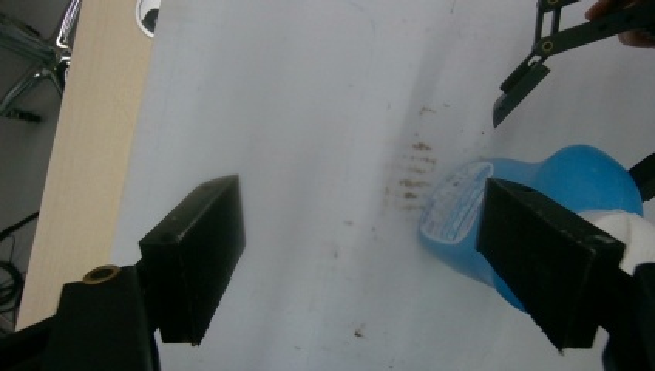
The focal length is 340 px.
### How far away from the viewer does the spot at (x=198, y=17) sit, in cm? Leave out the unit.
31.2

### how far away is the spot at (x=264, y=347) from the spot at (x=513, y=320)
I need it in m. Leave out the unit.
0.228

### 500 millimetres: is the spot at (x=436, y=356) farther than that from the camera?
no

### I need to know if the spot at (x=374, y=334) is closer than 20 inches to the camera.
yes

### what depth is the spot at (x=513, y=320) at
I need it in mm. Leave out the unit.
301

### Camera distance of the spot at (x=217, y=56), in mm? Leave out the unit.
311

